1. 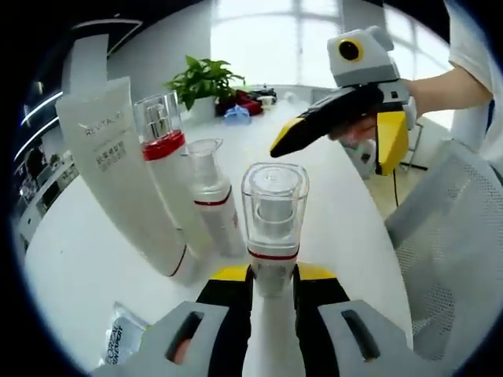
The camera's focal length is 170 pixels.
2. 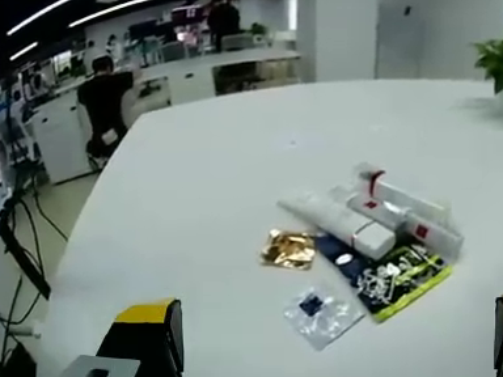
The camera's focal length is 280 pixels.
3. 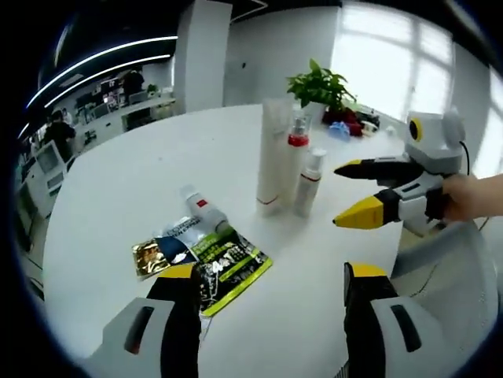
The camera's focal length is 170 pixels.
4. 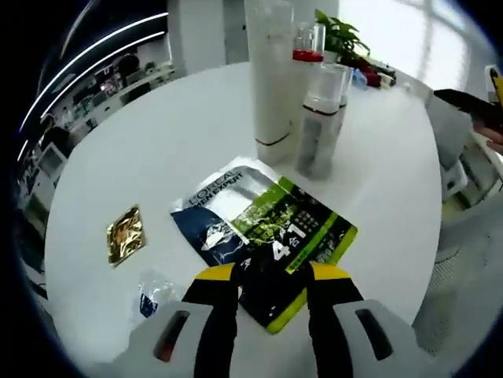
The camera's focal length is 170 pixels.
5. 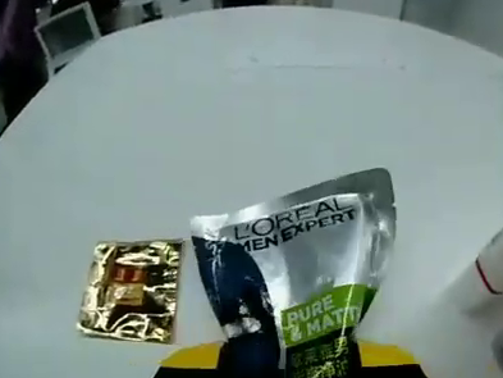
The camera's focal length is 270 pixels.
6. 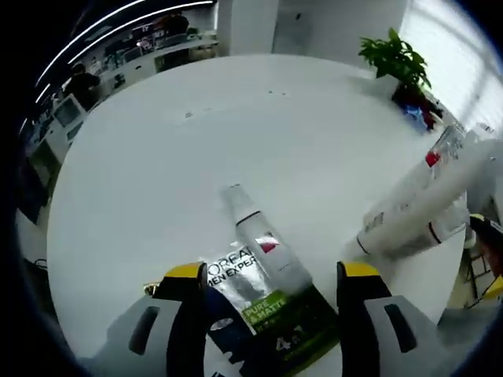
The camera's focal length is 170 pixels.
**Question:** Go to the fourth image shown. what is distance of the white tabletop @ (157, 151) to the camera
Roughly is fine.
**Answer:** Roughly 23 centimetres.

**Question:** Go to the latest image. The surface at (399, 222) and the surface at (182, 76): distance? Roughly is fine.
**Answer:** Roughly 70 centimetres.

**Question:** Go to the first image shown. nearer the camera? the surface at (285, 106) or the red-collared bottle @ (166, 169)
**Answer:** The red-collared bottle @ (166, 169).

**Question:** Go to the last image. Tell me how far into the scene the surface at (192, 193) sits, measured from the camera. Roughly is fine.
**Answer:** Roughly 19 centimetres.

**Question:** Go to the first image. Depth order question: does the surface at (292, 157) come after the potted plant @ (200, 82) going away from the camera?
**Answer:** No.

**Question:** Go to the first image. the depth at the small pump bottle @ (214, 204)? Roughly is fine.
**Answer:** Roughly 12 centimetres.

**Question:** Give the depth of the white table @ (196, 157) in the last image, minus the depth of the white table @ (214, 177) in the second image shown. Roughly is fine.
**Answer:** -30 centimetres.

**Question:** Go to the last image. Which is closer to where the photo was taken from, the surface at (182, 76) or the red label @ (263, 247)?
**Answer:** The red label @ (263, 247).

